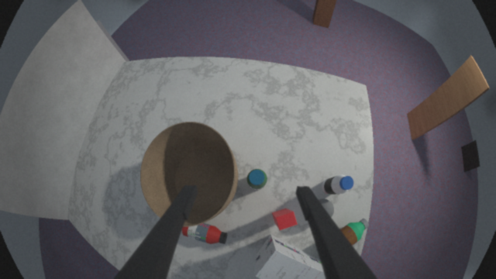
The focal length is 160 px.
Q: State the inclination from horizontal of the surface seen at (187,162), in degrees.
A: About 1°
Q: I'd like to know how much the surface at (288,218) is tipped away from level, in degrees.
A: About 1°
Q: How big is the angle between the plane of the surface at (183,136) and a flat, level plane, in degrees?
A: About 85°
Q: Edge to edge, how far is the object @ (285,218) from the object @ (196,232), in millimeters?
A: About 117 mm
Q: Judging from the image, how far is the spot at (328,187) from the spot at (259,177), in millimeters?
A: About 177 mm
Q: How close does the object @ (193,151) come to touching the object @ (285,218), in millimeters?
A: About 92 mm
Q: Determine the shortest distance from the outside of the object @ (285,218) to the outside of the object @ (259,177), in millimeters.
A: About 66 mm
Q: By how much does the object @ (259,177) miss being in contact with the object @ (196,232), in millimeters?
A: About 126 mm
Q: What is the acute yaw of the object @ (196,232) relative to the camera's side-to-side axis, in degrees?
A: About 10°
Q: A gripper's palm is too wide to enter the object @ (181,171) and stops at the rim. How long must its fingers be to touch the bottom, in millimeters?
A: About 132 mm
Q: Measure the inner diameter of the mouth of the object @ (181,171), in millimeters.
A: About 205 mm
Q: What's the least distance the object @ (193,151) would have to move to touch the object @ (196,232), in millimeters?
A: About 15 mm
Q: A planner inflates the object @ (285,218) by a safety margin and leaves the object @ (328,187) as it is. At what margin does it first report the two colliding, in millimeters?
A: About 109 mm
